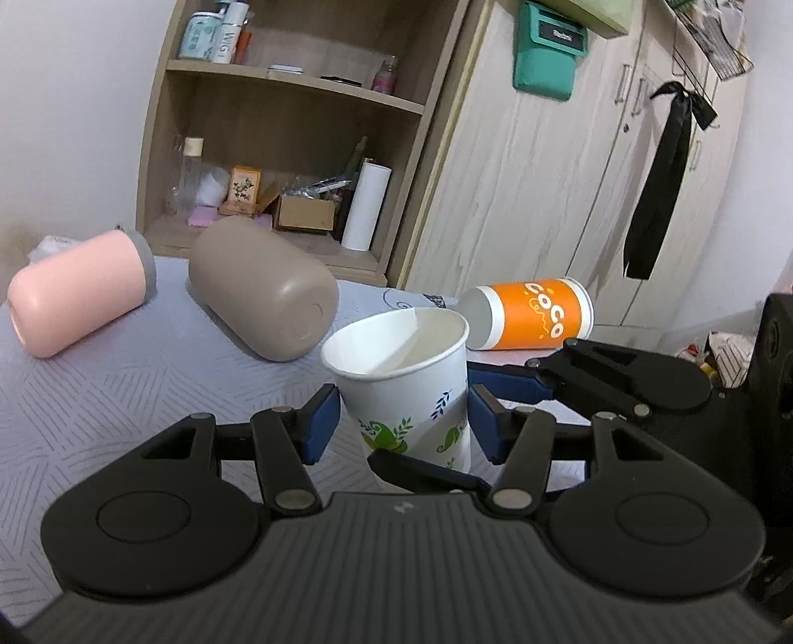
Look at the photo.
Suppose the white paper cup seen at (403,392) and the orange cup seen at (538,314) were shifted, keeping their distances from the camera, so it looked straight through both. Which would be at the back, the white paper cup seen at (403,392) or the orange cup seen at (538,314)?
the orange cup
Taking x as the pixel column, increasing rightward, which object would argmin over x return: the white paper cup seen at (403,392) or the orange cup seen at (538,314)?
the white paper cup
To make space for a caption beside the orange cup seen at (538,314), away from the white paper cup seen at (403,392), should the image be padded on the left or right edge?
right
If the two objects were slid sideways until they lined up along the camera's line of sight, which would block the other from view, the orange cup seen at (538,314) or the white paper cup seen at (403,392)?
the white paper cup
